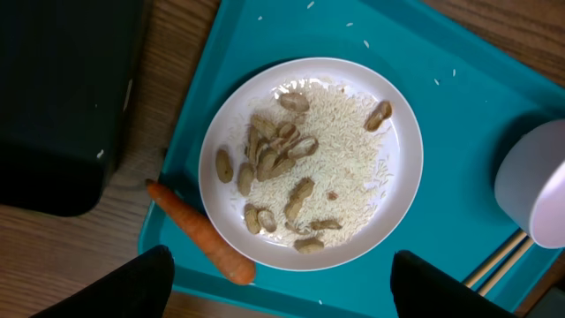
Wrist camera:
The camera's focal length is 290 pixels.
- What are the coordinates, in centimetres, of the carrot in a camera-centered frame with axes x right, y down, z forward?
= -4.0, 9.1, 24.5
